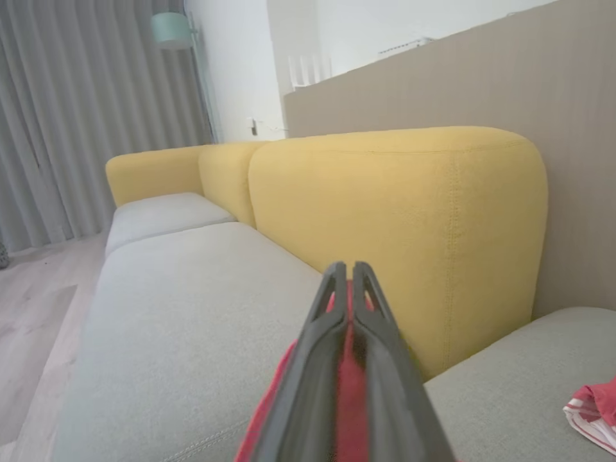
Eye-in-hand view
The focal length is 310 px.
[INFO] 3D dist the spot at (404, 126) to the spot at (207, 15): 2.28 m
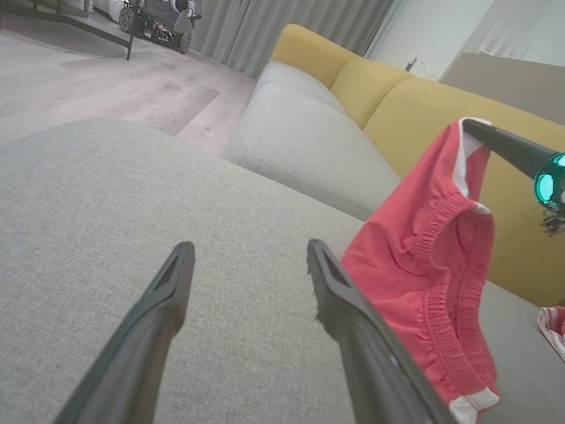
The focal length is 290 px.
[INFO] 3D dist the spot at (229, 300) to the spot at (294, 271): 0.08 m
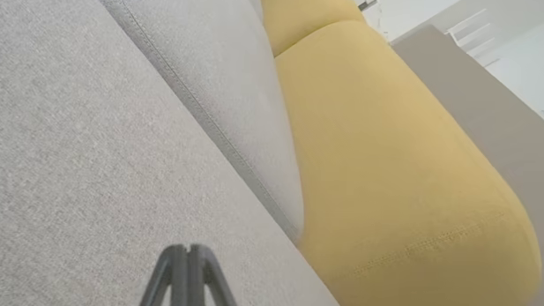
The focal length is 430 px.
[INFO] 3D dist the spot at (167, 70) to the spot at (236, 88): 0.16 m
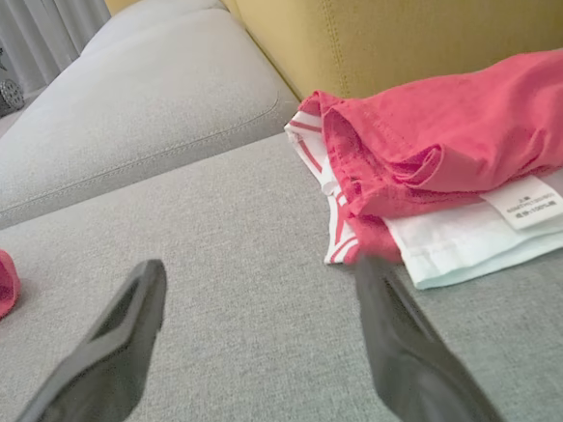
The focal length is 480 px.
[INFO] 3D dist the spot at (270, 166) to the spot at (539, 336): 0.23 m
